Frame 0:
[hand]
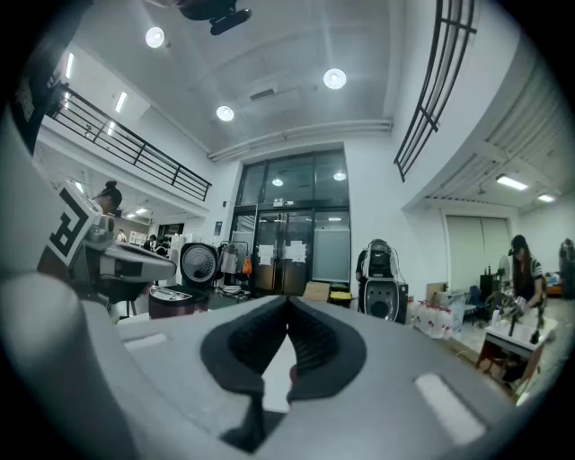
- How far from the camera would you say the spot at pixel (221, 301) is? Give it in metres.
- From where the picture was taken, the spot at pixel (221, 301) is about 2.79 m away.
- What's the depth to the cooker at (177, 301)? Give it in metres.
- From the lens, the cooker at (177, 301) is about 0.42 m away.
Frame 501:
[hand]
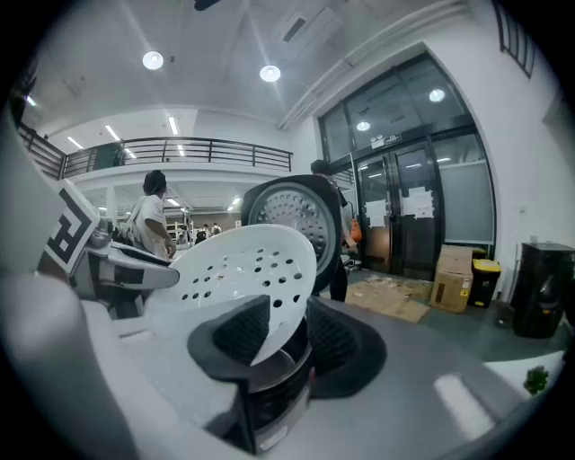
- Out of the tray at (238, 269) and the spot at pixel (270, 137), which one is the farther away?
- Of the tray at (238, 269) and the spot at pixel (270, 137), the more remote from the camera is the spot at pixel (270, 137).
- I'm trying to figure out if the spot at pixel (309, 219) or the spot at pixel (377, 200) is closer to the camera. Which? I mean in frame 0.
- Comparing the spot at pixel (309, 219) with the spot at pixel (377, 200), the nearer to the camera is the spot at pixel (377, 200).
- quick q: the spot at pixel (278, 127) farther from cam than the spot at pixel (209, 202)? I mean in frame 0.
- no
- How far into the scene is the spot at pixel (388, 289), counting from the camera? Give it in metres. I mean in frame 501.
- The picture puts the spot at pixel (388, 289) at a depth of 1.75 m.
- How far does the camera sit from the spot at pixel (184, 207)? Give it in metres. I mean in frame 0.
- The scene depth at the spot at pixel (184, 207) is 3.49 m.
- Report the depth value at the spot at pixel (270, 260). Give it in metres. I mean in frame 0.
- The camera sees the spot at pixel (270, 260) at a depth of 3.51 m.
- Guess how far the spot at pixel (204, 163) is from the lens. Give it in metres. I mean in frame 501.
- Looking through the camera, the spot at pixel (204, 163) is about 2.83 m away.
